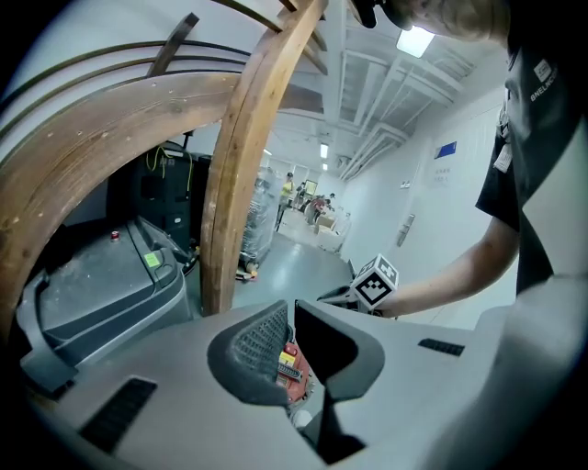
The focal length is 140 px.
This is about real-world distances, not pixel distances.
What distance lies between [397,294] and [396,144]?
102.94 inches

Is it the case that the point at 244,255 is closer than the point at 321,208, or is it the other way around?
the point at 244,255

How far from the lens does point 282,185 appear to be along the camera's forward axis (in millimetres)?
1373

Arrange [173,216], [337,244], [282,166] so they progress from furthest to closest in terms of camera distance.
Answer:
[282,166] → [337,244] → [173,216]

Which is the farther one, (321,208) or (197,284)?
(321,208)

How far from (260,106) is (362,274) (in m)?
0.645

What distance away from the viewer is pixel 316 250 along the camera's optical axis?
2.870m

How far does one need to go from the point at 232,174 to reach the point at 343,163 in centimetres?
412.5

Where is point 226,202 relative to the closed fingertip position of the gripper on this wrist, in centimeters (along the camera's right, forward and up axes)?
(-28.0, 42.1, 17.8)

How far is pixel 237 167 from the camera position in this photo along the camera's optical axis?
482mm

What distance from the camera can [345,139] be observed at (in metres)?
2.791

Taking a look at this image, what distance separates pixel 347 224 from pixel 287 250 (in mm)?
1995

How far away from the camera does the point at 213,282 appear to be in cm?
67.5

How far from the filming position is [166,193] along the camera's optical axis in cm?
71.1

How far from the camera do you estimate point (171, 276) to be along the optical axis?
32.8 centimetres

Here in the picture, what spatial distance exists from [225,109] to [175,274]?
0.652m

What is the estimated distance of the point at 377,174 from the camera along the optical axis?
2495 mm

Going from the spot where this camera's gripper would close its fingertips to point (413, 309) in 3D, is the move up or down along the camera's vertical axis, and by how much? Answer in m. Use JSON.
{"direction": "down", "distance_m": 0.112}

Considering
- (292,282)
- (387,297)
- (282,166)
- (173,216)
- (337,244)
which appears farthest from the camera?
(282,166)

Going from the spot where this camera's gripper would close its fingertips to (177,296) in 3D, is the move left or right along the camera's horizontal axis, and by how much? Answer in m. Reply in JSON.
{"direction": "left", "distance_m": 0.369}

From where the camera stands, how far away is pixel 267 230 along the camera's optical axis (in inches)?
57.19

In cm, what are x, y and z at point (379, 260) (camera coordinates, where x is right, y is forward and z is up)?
(18.5, 26.7, -5.9)

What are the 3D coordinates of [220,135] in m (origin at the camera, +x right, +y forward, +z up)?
(-0.298, 0.461, 0.397)

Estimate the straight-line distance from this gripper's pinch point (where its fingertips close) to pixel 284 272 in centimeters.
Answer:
170.5

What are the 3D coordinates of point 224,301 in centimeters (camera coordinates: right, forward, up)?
(-42.6, 76.5, -43.0)

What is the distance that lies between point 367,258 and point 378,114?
2.192 meters

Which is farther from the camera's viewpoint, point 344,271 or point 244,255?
point 344,271
